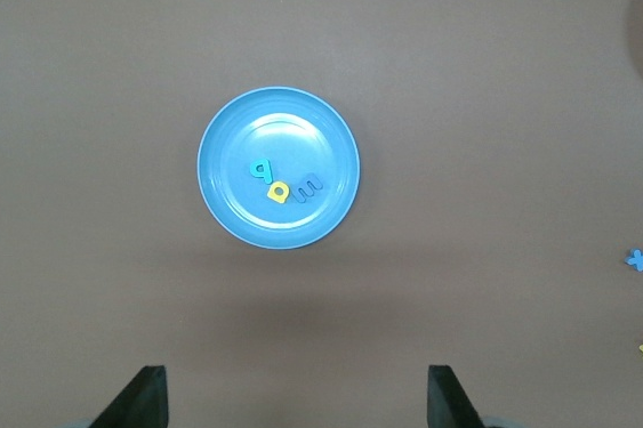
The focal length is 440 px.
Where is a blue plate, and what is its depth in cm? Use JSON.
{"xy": [279, 154], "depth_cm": 55.5}
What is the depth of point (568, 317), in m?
0.59
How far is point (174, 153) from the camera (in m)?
0.56
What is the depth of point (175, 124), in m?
0.55
